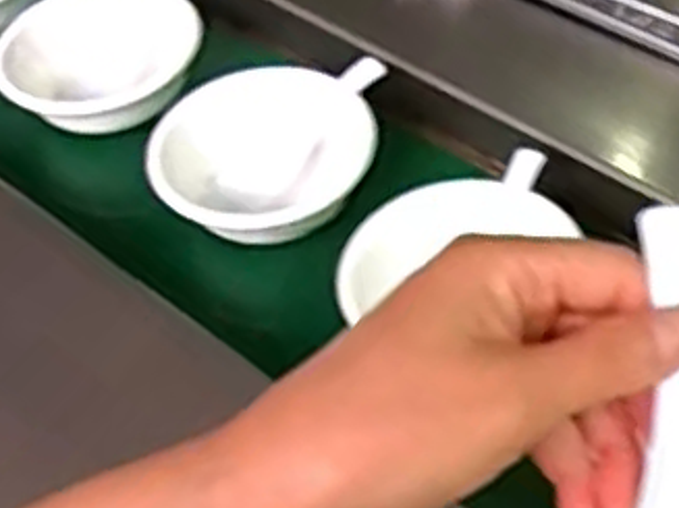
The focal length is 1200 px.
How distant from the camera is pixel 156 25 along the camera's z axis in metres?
0.74

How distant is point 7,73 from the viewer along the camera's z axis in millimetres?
712

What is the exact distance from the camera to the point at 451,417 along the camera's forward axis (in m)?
0.28

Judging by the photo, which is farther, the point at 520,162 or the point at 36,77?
the point at 36,77

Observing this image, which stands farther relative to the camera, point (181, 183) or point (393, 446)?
point (181, 183)

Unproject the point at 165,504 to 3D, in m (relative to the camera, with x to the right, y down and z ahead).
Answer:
(-0.040, 0.059, 0.293)

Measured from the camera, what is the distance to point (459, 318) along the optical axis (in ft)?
0.97

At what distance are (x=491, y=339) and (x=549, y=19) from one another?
46.7cm

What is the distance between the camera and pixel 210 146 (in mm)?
664

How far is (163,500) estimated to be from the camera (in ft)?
0.96

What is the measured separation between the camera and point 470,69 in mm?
742

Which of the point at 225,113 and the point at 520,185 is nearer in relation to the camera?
the point at 520,185

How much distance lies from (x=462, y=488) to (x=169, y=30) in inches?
19.42

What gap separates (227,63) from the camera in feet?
2.24

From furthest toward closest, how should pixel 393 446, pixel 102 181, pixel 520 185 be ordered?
1. pixel 102 181
2. pixel 520 185
3. pixel 393 446

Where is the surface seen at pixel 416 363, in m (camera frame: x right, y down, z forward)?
(0.019, 0.026, 0.288)

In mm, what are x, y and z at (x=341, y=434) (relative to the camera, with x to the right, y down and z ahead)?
(1, 43, 288)

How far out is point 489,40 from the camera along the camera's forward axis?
73.1cm

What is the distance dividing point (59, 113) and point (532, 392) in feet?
1.53

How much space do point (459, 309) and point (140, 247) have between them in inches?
19.01

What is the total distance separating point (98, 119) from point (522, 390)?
0.46 metres

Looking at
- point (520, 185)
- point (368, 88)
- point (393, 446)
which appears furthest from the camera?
point (368, 88)

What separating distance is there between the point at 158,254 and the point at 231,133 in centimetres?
12.0
